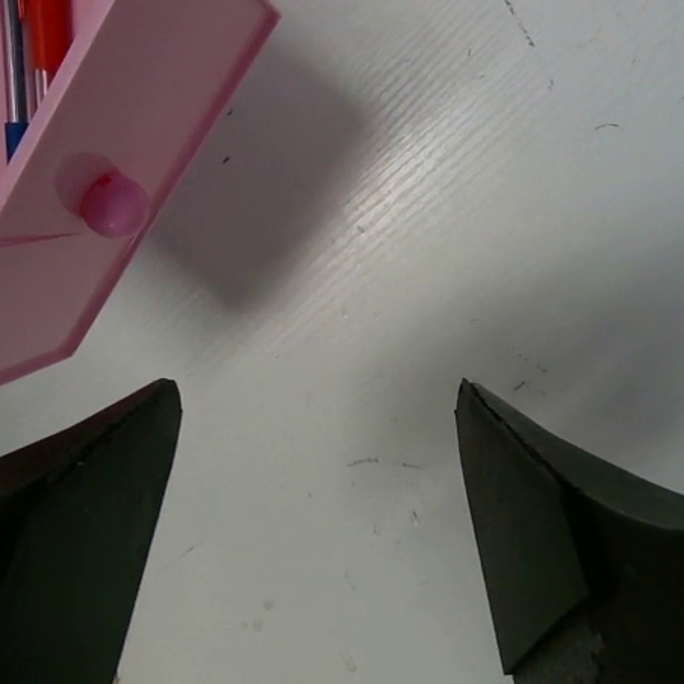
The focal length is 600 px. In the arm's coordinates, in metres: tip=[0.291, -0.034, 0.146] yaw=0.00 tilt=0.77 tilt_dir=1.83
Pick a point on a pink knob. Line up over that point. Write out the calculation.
Pink knob: pixel (115, 208)
Spot straight below the gripper: (399, 323)
Offset right in the picture: about -0.064 m
Offset up in the picture: about 0.047 m
Picture right, in the arm's axes = (cos(yaw), sin(yaw)) = (cos(0.00), sin(0.00)) = (1.000, 0.000)
Picture up, in the arm's axes = (-sin(yaw), cos(yaw)) = (0.000, 1.000)
Move = offset right * picture right + offset up * picture up = -0.064 * (1.000, 0.000) + 0.047 * (0.000, 1.000) = (-0.064, 0.047) m
Target = tip + move = (0.291, -0.034) + (-0.064, 0.047) = (0.227, 0.013) m
Length of the move = sqrt((-0.064)^2 + 0.047^2) = 0.079 m
Lined up before the move (within 0.02 m)? 0.079 >= 0.02, so no
